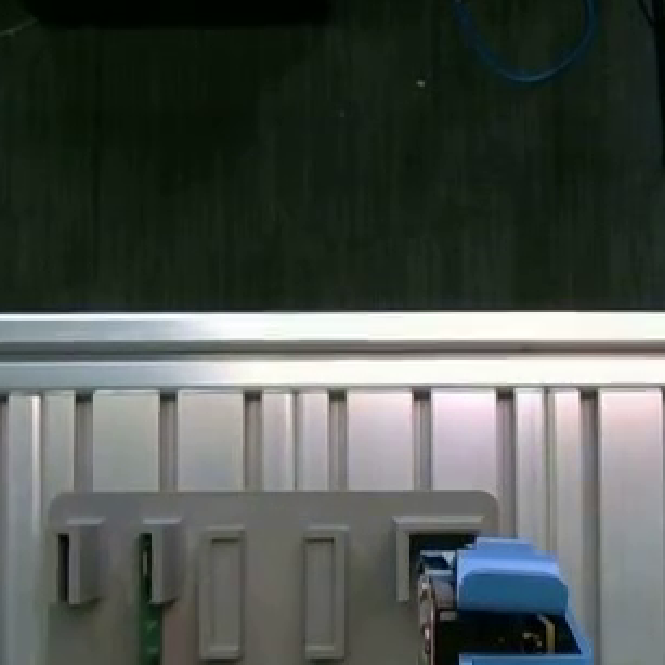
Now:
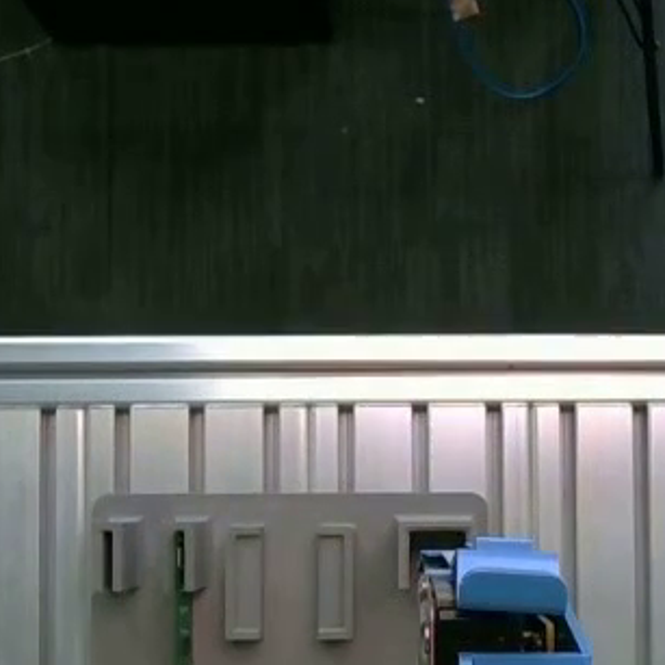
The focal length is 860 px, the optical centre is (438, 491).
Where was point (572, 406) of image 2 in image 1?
[595, 392]
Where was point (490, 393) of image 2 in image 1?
[501, 377]
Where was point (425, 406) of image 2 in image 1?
[428, 392]
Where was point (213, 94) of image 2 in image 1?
[205, 76]
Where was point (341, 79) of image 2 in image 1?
[338, 61]
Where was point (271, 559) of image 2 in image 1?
[252, 566]
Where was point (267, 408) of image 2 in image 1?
[248, 394]
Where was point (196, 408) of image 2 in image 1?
[167, 395]
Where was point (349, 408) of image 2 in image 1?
[342, 394]
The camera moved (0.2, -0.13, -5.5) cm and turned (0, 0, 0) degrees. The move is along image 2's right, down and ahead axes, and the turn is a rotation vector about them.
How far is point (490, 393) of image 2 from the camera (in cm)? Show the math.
In image 1: (501, 377)
Lens distortion: small
Without the rotation = (501, 377) rotated by (0, 0, 0) degrees = (501, 377)
Shift in y = 377 - 393 = -16 px
Pixels from centre = 377 - 491 = -114 px
Depth = (focal length · move down - pixels from centre · move ahead) / shift = (860 · (-0.13) - (-114) · (-5.5)) / (-16) = (-111.8 - 627) / (-16) = -738.8 / (-16) = 46.2 cm
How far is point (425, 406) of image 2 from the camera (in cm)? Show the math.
In image 1: (428, 392)
Lens distortion: small
Without the rotation = (428, 392) rotated by (0, 0, 0) degrees = (428, 392)
Shift in y = 392 - 406 = -14 px
Pixels from centre = 392 - 491 = -99 px
Depth = (focal length · move down - pixels from centre · move ahead) / shift = (860 · (-0.13) - (-99) · (-5.5)) / (-14) = (-111.8 - 544.5) / (-14) = -656.3 / (-14) = 46.9 cm
